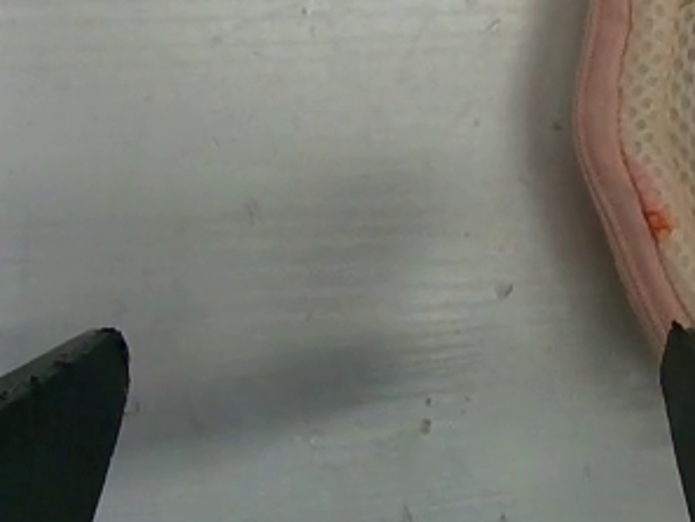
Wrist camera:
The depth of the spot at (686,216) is 18.1 cm.
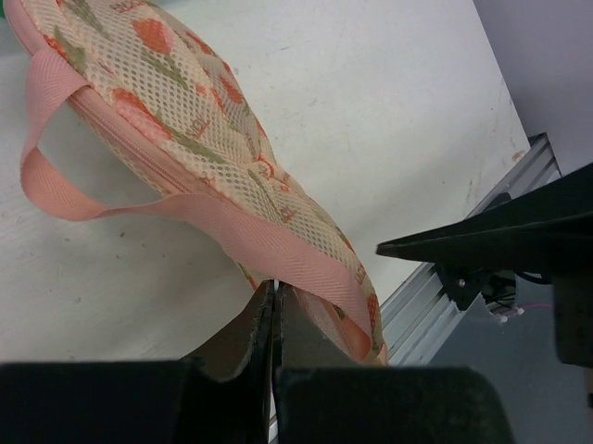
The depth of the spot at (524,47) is 58.3 cm.
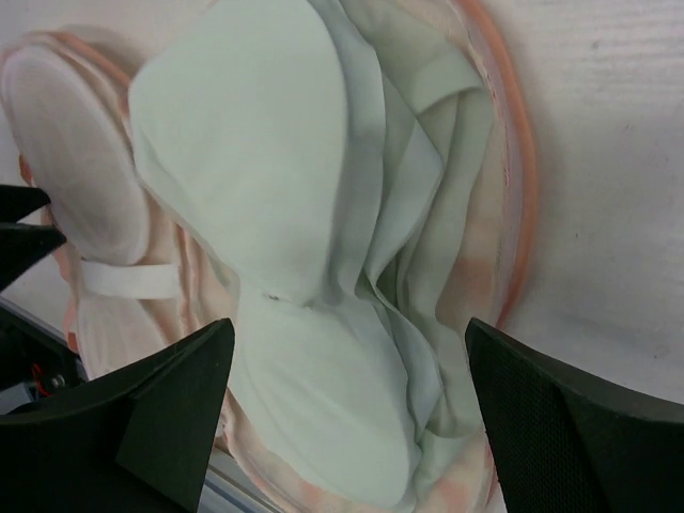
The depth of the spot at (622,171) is 13.8 cm.
